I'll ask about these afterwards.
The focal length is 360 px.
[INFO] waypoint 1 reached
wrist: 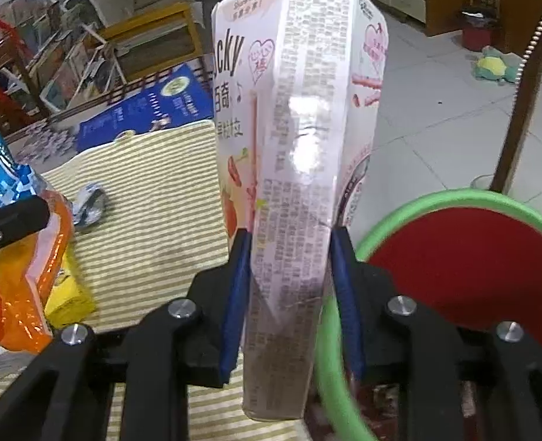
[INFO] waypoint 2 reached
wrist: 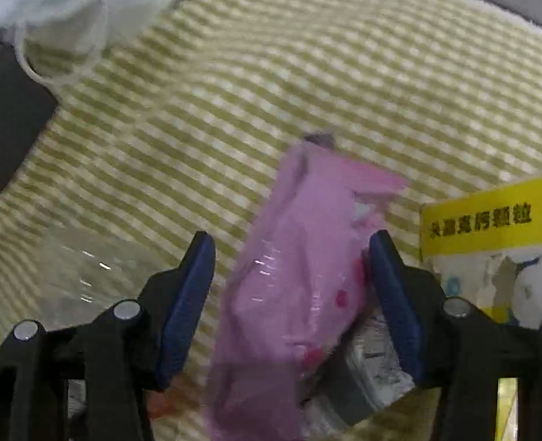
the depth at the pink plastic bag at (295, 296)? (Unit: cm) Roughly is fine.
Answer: approximately 11 cm
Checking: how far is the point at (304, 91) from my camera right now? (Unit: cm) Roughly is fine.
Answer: approximately 18 cm
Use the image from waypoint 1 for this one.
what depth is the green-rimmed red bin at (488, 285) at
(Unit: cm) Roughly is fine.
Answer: approximately 31 cm
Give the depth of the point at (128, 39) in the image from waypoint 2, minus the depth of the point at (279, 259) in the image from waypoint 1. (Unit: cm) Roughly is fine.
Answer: 9 cm
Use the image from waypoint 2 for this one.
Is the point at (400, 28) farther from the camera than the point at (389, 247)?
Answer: yep
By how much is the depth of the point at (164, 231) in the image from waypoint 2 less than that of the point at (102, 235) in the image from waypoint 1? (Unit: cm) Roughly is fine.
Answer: 24 cm
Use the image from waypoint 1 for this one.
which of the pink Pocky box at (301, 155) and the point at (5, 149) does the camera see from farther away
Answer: the point at (5, 149)
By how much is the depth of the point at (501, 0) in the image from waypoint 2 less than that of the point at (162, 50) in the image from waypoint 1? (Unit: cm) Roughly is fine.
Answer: 177 cm
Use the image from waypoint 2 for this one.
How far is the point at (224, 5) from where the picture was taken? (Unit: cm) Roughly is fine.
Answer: approximately 21 cm
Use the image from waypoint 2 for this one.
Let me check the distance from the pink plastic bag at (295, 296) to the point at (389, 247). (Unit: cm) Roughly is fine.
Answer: approximately 3 cm
